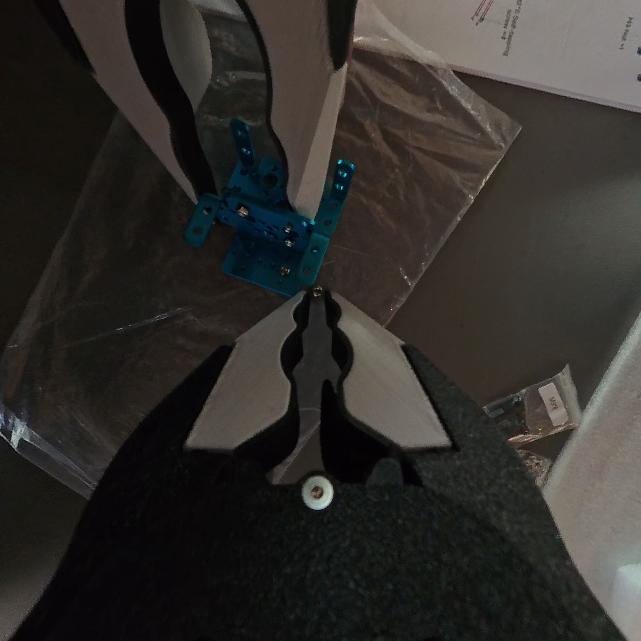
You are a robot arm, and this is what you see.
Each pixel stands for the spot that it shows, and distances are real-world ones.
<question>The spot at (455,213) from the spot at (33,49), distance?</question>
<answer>22.3 centimetres</answer>
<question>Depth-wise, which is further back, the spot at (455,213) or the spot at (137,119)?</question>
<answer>The spot at (455,213)</answer>
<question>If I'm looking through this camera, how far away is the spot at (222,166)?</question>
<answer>14.0 centimetres</answer>
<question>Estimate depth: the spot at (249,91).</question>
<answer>13.5 centimetres</answer>
